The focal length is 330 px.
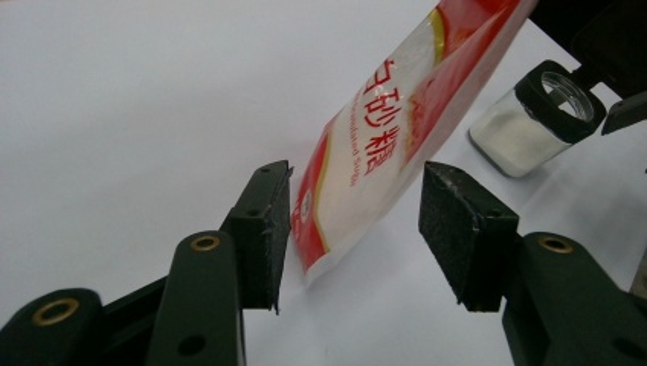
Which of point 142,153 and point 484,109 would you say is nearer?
point 142,153

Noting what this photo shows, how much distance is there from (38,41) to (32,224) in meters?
0.147

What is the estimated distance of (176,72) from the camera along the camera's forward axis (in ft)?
0.887

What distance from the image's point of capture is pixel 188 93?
264 mm

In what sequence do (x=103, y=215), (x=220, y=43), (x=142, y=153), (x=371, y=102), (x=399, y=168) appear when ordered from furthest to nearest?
1. (x=220, y=43)
2. (x=142, y=153)
3. (x=103, y=215)
4. (x=371, y=102)
5. (x=399, y=168)

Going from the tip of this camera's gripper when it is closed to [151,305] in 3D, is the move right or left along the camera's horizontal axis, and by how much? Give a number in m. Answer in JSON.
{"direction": "left", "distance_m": 0.046}

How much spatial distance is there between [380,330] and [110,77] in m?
0.271

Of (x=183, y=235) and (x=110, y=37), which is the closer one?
(x=183, y=235)

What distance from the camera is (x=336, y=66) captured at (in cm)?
33.7

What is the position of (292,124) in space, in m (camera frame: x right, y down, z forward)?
(-0.027, -0.050, 0.282)

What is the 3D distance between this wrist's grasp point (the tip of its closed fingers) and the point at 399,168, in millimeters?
40

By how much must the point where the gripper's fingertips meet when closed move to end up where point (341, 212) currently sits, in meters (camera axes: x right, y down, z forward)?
(-0.001, 0.013, 0.055)

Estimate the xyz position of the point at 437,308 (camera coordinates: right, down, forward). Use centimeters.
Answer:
(8.5, 9.4, 24.6)

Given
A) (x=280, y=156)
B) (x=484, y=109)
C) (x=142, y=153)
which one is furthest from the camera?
(x=484, y=109)

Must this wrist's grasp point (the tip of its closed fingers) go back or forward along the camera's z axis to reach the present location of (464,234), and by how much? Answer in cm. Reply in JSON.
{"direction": "back", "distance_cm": 3.2}

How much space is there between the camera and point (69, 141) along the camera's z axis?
21.8 cm

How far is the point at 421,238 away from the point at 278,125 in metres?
0.151

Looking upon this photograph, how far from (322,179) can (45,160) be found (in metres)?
0.177

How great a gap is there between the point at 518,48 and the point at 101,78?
519 mm

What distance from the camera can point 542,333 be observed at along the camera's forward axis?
2.44 inches

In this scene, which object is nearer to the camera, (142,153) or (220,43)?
(142,153)

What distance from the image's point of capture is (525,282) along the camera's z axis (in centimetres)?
6.7

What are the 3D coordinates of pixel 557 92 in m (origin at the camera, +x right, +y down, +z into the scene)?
(0.225, -0.087, 0.315)

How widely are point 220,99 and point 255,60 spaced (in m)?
0.061

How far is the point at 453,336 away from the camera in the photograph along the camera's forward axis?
0.240 m

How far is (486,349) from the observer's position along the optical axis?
0.244 meters

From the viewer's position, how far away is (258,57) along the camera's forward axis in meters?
0.307
